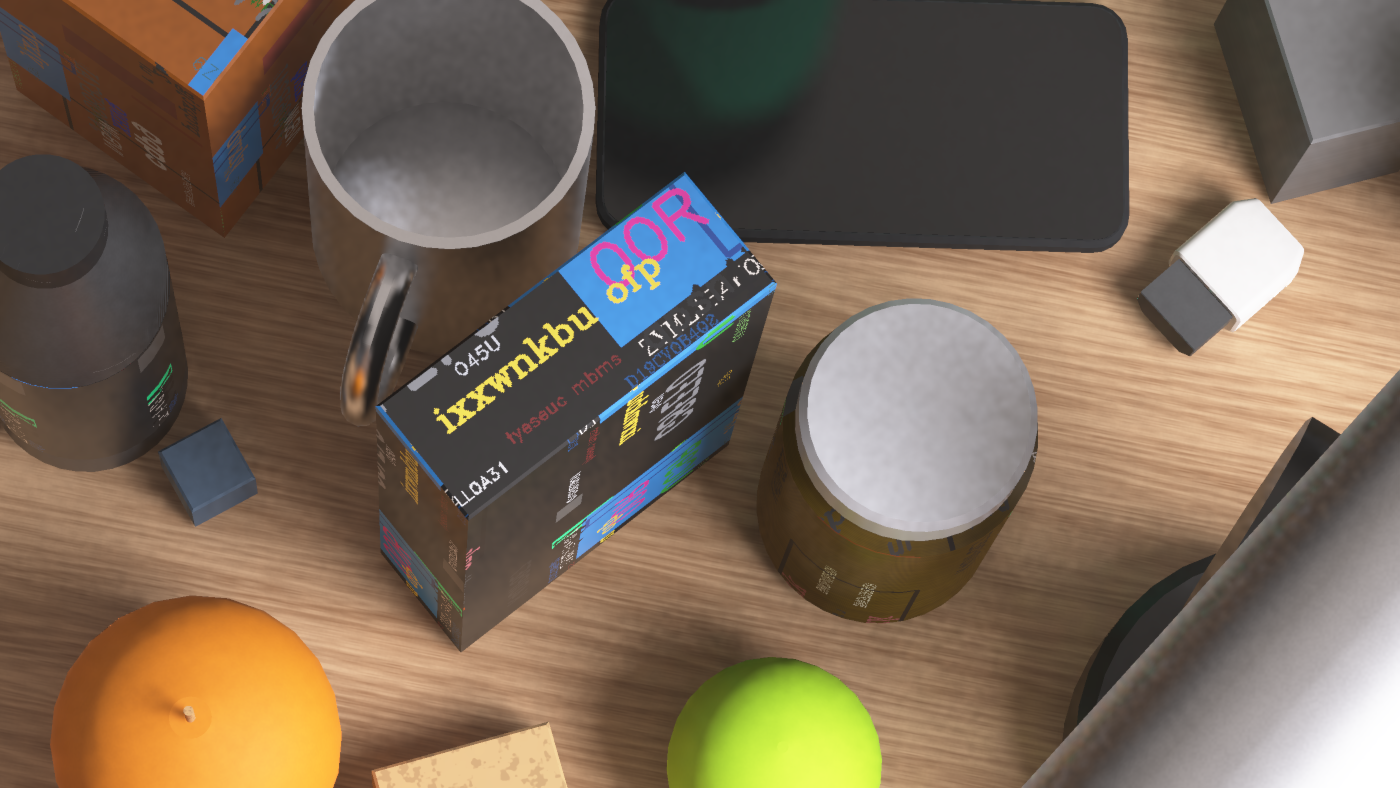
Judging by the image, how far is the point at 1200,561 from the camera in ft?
3.896

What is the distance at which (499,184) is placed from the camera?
4.033 ft

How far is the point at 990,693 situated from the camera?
120.7cm

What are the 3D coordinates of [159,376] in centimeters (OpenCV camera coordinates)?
(-14.1, -0.5, 115.5)

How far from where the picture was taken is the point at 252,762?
1.124m

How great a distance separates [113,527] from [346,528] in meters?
0.063

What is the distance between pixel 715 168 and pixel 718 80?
0.084ft

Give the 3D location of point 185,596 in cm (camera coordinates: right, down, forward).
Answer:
(-13.5, 5.3, 115.9)

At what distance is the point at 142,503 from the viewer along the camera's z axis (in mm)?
1205

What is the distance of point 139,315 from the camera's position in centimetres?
110.0

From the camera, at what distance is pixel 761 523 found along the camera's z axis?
120.1cm

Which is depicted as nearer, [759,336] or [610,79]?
[759,336]

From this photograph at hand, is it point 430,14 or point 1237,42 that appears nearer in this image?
point 430,14

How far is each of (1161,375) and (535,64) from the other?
0.654ft

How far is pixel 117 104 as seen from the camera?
1167 millimetres

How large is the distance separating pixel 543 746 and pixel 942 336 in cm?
16.0

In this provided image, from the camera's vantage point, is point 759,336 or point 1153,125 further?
point 1153,125
